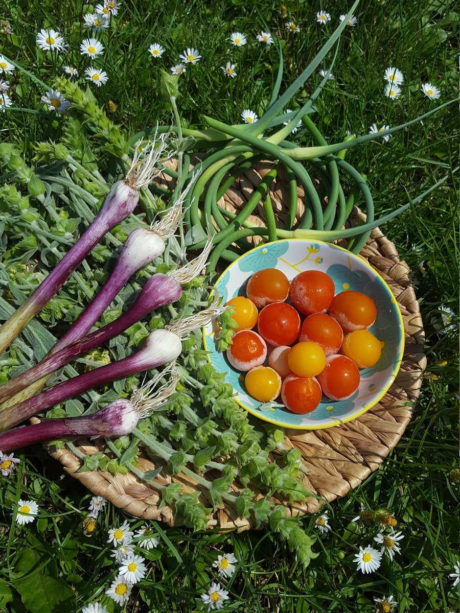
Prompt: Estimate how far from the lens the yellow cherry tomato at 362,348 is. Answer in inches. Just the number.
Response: 23.8

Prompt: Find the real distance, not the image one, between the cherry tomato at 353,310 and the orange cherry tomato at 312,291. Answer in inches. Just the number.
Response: 1.3

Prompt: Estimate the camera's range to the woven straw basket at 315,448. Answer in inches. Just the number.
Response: 23.7

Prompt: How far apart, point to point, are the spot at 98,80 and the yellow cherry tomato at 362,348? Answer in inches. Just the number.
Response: 11.9

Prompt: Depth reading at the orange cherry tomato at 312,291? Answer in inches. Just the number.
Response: 24.0

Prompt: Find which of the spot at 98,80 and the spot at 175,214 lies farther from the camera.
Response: spot at 98,80

